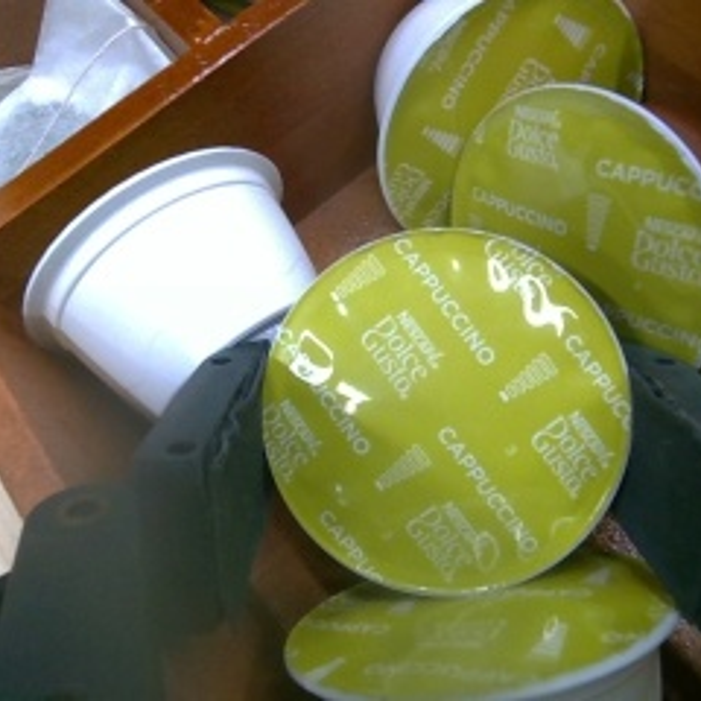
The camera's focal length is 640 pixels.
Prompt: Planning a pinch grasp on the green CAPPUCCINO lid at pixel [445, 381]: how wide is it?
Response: 4.7 cm.

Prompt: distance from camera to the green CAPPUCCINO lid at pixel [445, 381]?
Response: 7.9 cm.

